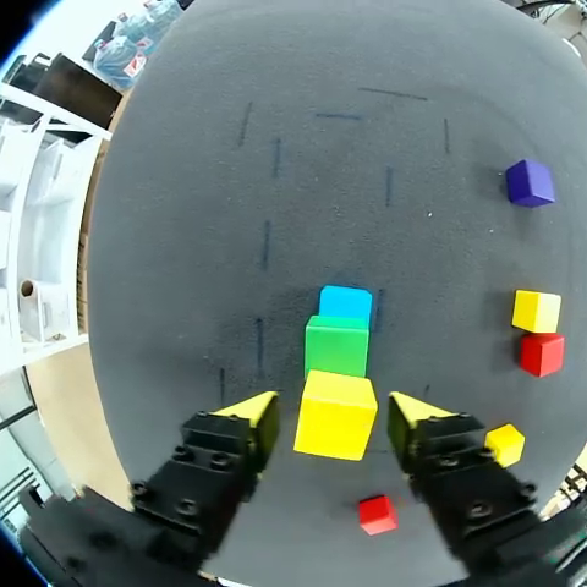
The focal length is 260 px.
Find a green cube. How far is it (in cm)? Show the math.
Pixel: (335, 341)
Opposite edges: (306, 345), (367, 347)
Apparent size = √((367 - 306)² + (347 - 345)²) = 61 px
Physical size ≈ 3.0 cm
Distance = focal length × physical size / apparent size = 260 × 3.0 / 61 = 12.8 cm
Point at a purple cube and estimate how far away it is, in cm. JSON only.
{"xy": [531, 188], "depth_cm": 13.6}
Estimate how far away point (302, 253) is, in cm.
17.7
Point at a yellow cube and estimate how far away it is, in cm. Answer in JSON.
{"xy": [338, 410], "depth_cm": 9.6}
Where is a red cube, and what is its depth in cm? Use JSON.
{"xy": [542, 351], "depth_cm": 15.0}
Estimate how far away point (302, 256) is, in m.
0.177
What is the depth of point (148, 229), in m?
0.177
